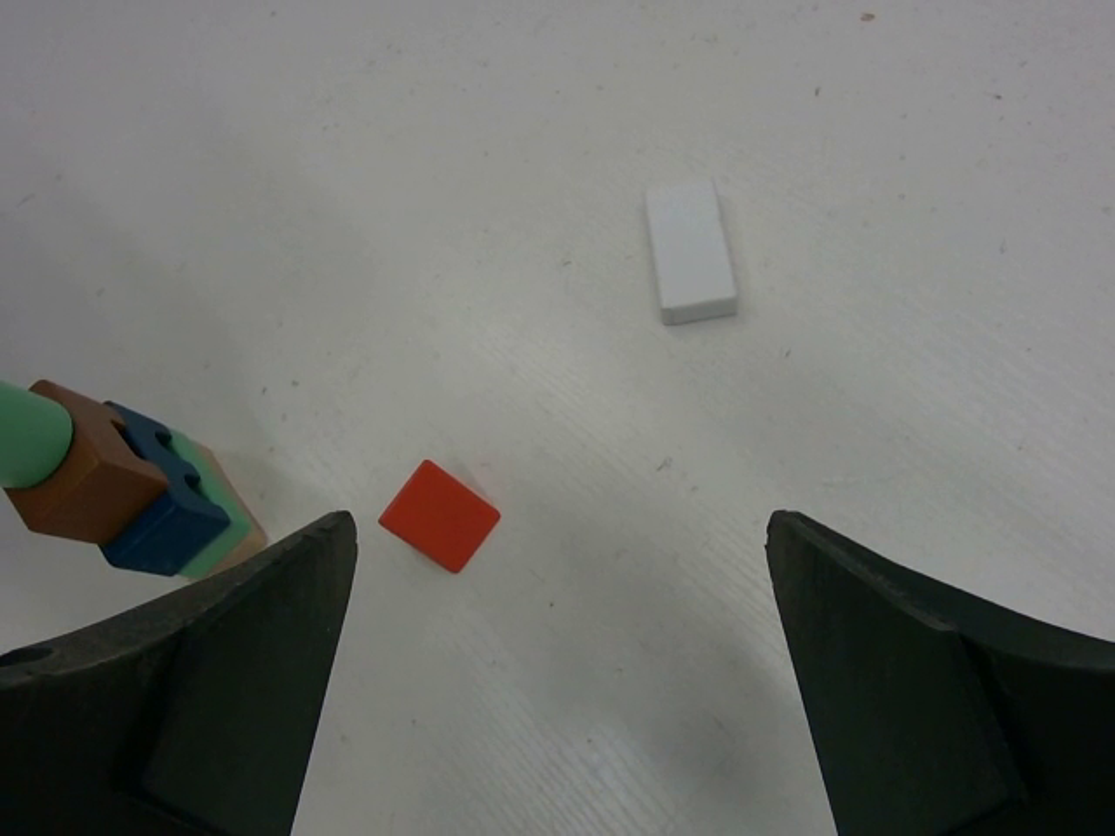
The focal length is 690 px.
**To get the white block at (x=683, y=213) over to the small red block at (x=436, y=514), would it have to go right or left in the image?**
left

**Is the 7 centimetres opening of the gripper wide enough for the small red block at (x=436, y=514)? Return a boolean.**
true

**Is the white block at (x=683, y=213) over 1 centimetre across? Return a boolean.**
true

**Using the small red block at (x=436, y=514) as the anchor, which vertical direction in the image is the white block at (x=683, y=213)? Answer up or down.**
up

